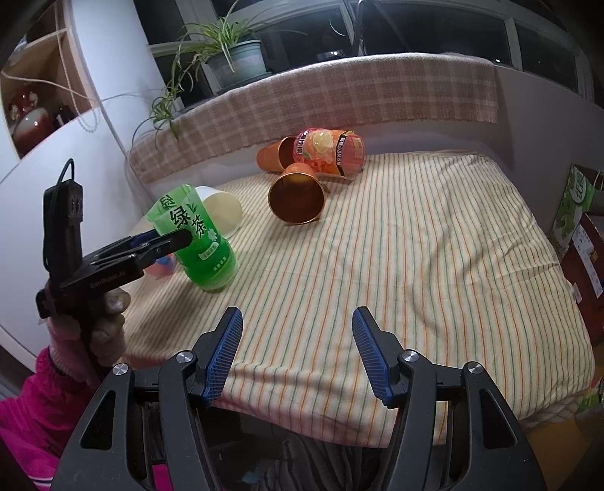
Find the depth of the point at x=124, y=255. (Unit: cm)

15.5 centimetres or so.

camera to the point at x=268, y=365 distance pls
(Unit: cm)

Roughly 18.2 centimetres.

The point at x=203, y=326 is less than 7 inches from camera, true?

No

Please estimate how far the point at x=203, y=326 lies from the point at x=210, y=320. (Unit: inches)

~0.4 inches

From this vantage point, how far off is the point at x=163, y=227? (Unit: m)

Roughly 0.198 metres.

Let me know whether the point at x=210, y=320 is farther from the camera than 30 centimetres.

No

